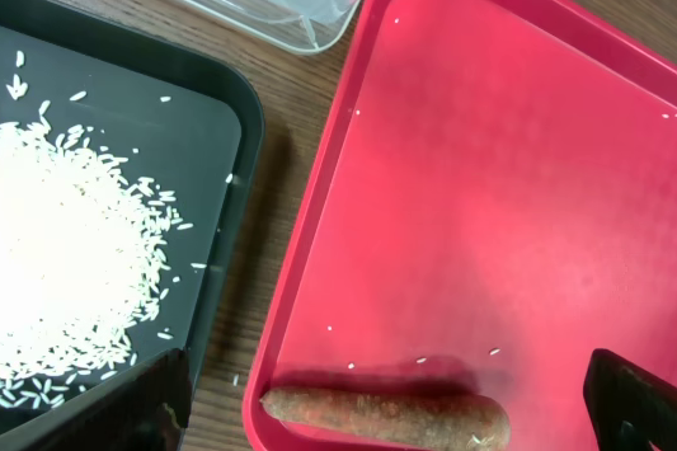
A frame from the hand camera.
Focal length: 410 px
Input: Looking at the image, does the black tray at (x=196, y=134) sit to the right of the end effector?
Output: No
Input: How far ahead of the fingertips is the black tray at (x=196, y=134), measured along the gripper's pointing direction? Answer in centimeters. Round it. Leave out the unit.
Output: 12
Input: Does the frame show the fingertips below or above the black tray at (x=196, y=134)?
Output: Below
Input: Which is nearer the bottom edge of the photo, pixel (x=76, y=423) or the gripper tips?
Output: Pixel (x=76, y=423)
